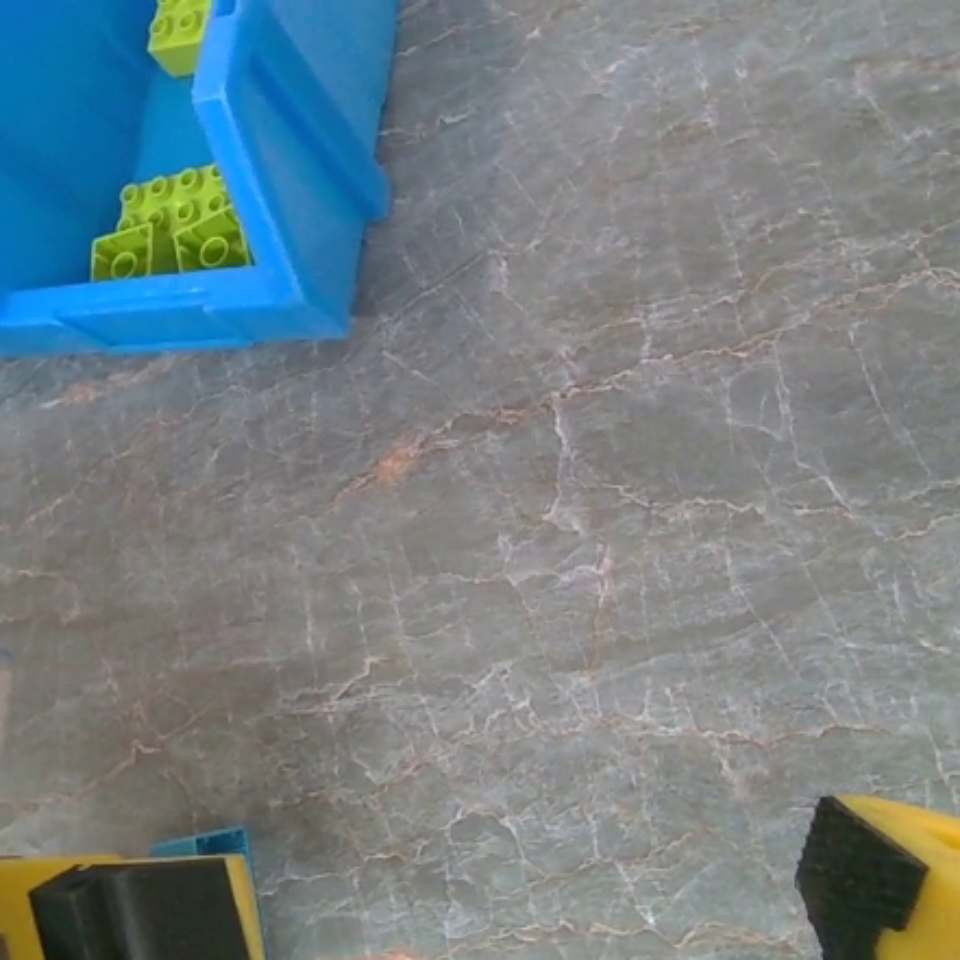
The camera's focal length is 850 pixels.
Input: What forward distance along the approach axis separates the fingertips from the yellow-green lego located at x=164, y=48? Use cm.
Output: 36.8 cm or so.
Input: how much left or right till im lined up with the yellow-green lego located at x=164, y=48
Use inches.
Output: 3.9 in to the left to line up with the yellow-green lego located at x=164, y=48.
